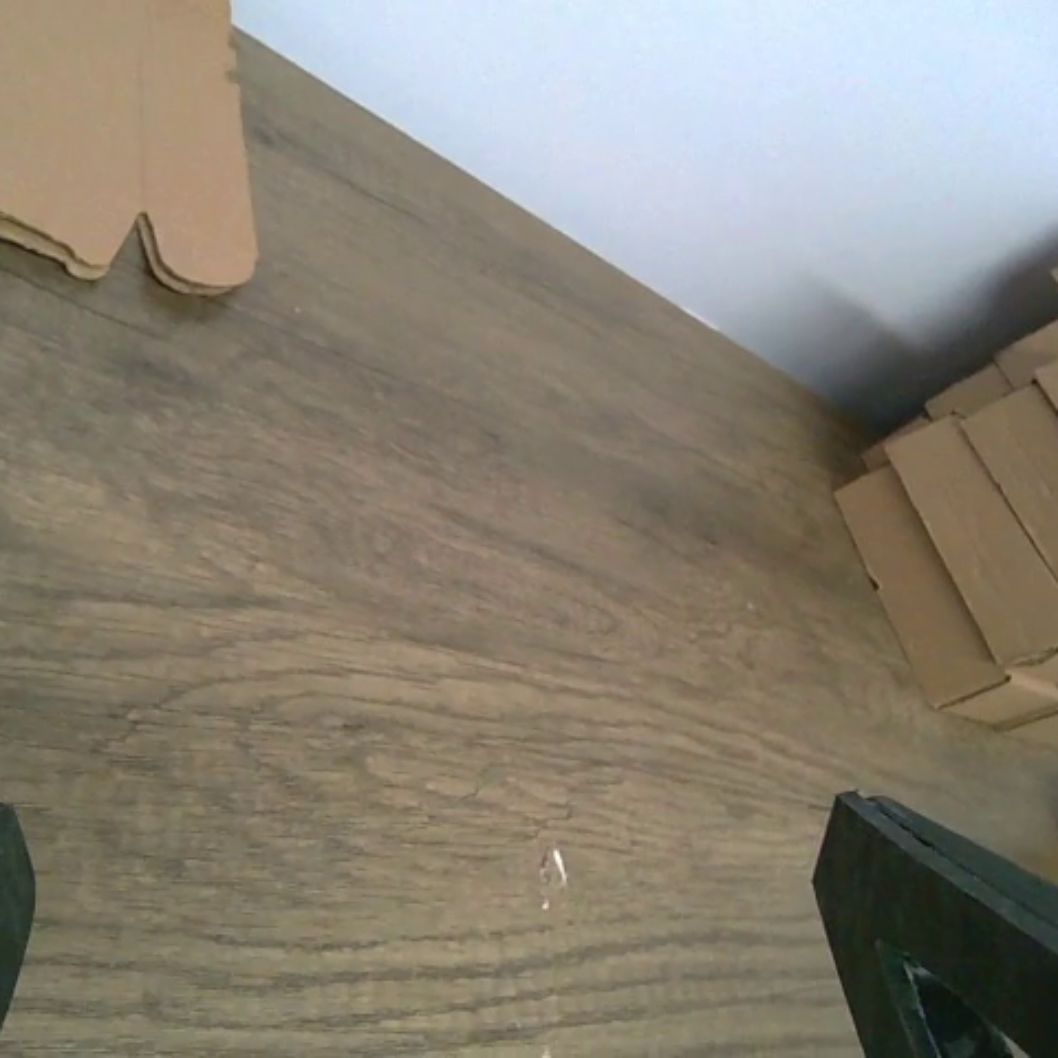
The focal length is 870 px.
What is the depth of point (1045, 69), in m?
0.581
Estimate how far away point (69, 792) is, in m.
0.220
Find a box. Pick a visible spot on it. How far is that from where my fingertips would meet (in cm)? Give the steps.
Where the fingertips would meet: pixel (424, 851), depth ~ 9.5 cm
Box: pixel (962, 682), depth ~ 57.2 cm
Forward = object depth - fingertip depth = 57.2 - 9.5 = 47.7 cm
Right of the fingertips ~ 36.3 cm
Down from the fingertips ~ 6.3 cm
Straight-line distance = sqrt(forward**2 + right**2 + down**2) = sqrt(47.7**2 + 36.3**2 + 6.3**2) = 60.3 cm
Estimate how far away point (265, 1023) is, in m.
0.220
